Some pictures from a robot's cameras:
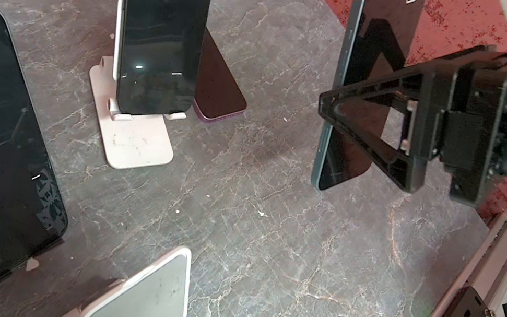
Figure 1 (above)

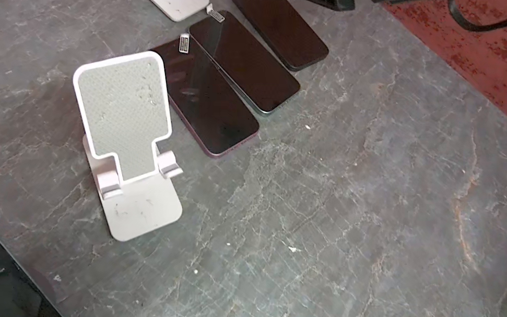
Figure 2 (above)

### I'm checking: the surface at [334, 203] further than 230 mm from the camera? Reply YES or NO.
YES

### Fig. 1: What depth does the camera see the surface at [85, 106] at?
It's about 321 mm away.

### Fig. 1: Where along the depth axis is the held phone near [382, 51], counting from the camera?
Depth: 250 mm.

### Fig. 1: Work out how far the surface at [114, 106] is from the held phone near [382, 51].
About 209 mm.

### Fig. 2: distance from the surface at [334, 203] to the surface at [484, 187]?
About 200 mm apart.

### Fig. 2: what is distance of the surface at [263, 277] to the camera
About 322 mm.

